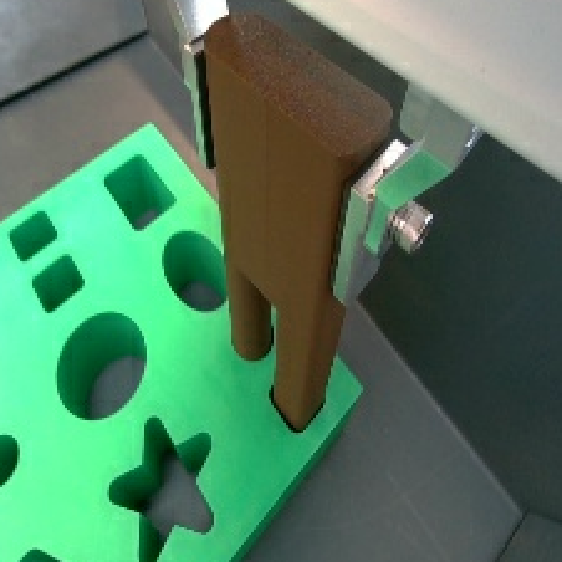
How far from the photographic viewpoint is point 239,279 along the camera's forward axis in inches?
7.32

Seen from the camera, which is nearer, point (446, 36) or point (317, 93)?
point (446, 36)

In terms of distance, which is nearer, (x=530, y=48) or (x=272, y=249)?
(x=530, y=48)

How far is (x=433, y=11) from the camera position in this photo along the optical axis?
6.9cm

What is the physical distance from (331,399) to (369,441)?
6.1 cm

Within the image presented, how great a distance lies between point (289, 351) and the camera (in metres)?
0.18

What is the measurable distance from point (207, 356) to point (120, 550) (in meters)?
0.09

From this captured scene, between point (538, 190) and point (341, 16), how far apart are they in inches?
6.66

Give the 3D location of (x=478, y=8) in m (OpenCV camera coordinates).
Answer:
(0.032, -0.034, 0.065)

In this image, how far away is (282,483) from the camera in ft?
0.67

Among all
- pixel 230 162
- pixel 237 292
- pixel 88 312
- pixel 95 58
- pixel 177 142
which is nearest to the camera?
pixel 230 162

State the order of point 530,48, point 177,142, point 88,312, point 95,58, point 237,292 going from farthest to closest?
point 95,58, point 177,142, point 88,312, point 237,292, point 530,48

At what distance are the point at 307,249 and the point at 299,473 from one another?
4.64 inches

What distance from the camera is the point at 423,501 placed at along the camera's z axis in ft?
0.83

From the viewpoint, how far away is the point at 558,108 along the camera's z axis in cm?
6.2

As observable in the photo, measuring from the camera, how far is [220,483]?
20.2 centimetres

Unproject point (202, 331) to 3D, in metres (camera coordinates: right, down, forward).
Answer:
(-0.048, 0.024, 0.238)

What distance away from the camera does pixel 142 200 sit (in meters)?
0.33

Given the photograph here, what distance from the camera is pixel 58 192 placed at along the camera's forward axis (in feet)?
0.91

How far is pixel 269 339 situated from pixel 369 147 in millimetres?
138

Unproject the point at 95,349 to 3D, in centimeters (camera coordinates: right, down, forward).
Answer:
(-12.5, 3.5, 25.5)

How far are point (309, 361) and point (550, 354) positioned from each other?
0.476ft

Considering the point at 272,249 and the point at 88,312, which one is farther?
the point at 88,312
